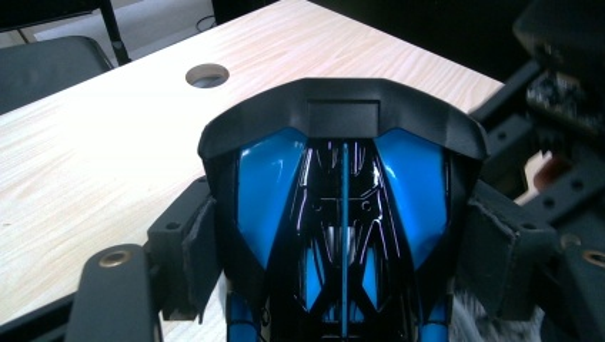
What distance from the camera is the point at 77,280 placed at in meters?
0.207

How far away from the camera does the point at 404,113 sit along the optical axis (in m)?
0.067

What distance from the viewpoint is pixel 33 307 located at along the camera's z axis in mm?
195

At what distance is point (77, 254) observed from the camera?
0.217 m

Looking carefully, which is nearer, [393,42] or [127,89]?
[127,89]

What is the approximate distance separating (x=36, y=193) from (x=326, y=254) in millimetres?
281

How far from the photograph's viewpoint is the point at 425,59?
41.3cm

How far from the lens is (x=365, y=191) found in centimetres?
6.9

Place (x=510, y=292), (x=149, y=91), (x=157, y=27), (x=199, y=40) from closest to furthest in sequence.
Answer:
(x=510, y=292)
(x=149, y=91)
(x=199, y=40)
(x=157, y=27)

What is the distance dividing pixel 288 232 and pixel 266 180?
0.013 m

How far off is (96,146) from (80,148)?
0.013m

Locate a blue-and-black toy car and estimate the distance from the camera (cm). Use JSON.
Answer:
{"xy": [343, 214], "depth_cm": 6.9}

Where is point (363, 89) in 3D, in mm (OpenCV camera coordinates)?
(13, -18, 67)

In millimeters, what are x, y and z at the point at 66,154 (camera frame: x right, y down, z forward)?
(-210, -15, 272)

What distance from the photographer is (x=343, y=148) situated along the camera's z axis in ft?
0.226

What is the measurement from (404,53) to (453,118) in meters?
0.398

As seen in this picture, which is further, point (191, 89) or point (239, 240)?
point (191, 89)

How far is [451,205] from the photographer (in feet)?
0.226
